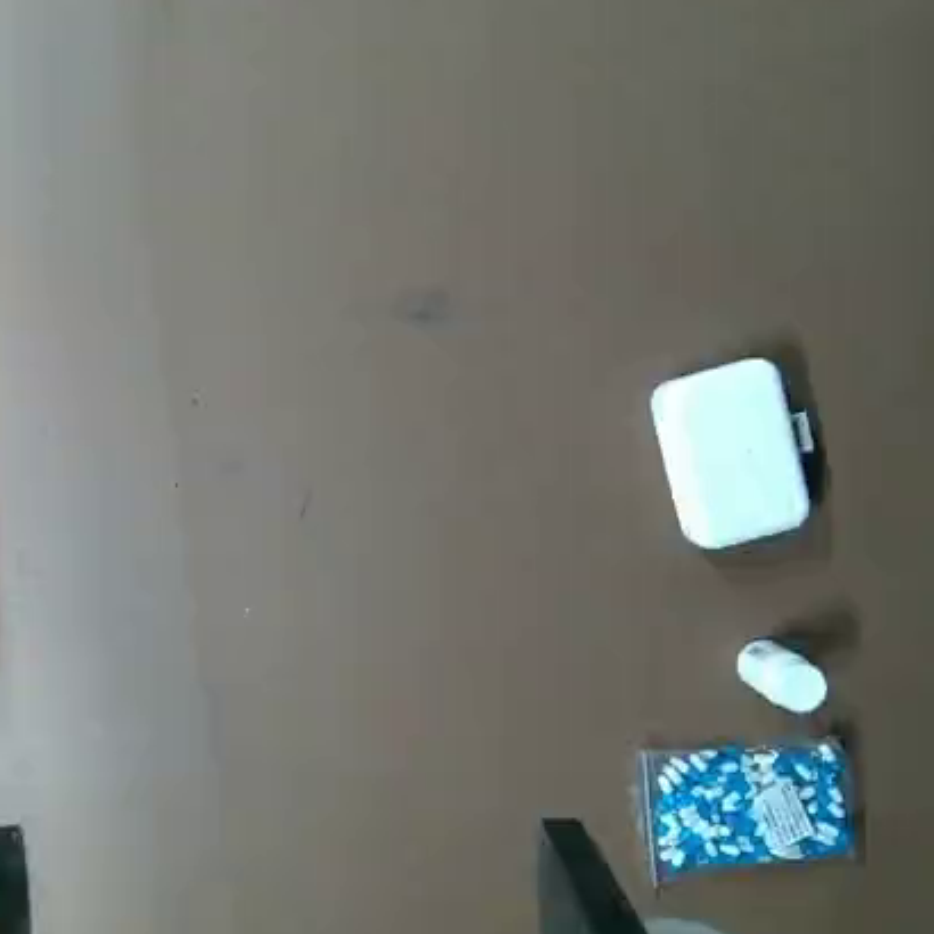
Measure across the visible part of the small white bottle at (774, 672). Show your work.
Physical size: about 5.8 cm
Endpoints: (742, 654), (823, 700)
Apparent size = sqrt((823 - 742)^2 + (700 - 654)^2) = 93 px
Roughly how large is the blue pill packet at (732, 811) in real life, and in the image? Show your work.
Physical size: about 13.9 cm
Endpoints: (642, 817), (854, 803)
Apparent size = sqrt((854 - 642)^2 + (817 - 803)^2) = 212 px
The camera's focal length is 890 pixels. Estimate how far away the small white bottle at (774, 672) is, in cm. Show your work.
Depth = focal length * physical size / apparent size = 890 * 5.8 / 93 = 55.5 cm
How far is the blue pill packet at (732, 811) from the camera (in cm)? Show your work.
Depth = focal length * physical size / apparent size = 890 * 13.9 / 212 = 58.4 cm
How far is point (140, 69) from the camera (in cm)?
55.8
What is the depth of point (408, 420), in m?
0.573
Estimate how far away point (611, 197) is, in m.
0.556
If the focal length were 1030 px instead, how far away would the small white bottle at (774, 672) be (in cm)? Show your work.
Depth = focal length * physical size / apparent size = 1030 * 5.8 / 93 = 64.2 cm
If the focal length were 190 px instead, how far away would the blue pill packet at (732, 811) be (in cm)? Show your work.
Depth = focal length * physical size / apparent size = 190 * 13.9 / 212 = 12.5 cm
